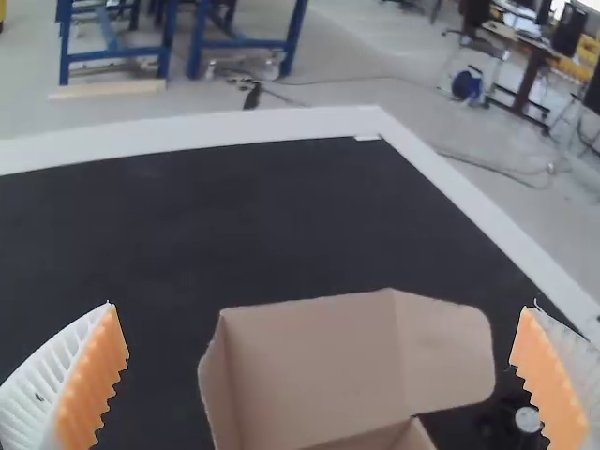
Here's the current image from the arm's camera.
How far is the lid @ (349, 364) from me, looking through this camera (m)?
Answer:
0.436 meters.
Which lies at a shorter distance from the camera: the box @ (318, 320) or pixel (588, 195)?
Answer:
The box @ (318, 320).
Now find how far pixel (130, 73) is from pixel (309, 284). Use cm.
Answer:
317.9 centimeters.
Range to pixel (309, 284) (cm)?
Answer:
71.6 centimeters.
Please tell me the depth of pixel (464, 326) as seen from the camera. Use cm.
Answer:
43.7 centimeters.
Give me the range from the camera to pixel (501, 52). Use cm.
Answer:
449.0 centimeters.
